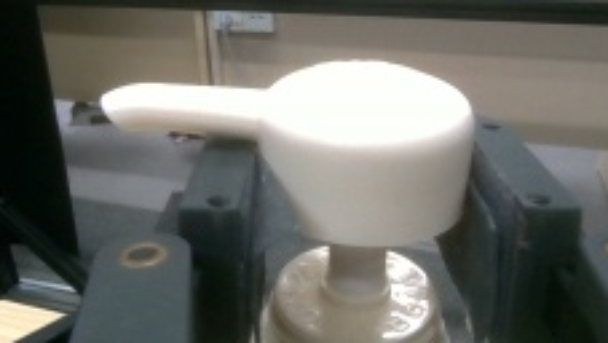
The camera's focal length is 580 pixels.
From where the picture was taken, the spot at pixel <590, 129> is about 143 cm away.
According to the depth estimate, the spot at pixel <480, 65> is 143 cm from the camera.
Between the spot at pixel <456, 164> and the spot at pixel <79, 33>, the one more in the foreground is the spot at pixel <456, 164>.
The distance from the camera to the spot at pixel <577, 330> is 7 cm.
